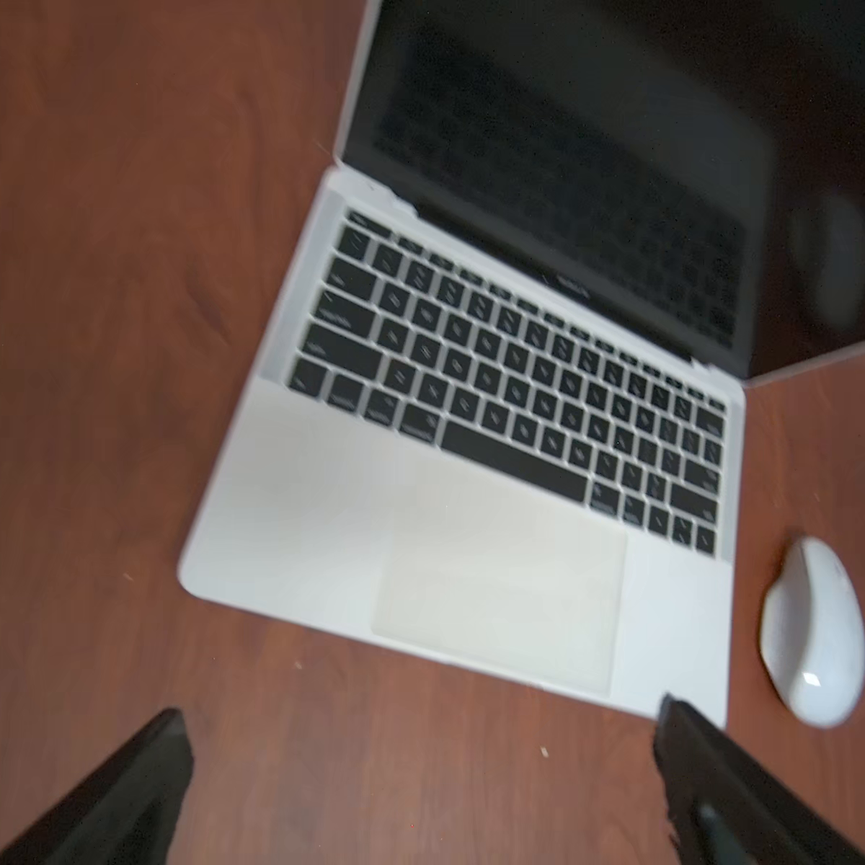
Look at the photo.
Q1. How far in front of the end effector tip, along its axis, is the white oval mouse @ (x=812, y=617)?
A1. about 16.7 cm

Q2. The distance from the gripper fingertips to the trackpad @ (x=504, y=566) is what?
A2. about 16.6 cm

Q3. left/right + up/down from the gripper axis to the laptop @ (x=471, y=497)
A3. right by 2.2 cm, down by 5.0 cm

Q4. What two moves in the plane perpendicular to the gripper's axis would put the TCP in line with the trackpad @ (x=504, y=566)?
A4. right by 4.0 cm, down by 8.1 cm

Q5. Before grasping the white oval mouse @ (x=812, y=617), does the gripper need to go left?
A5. no

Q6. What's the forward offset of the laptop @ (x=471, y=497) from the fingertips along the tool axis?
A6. about 15.4 cm

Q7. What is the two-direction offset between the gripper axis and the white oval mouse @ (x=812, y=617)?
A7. right by 24.5 cm, down by 14.3 cm

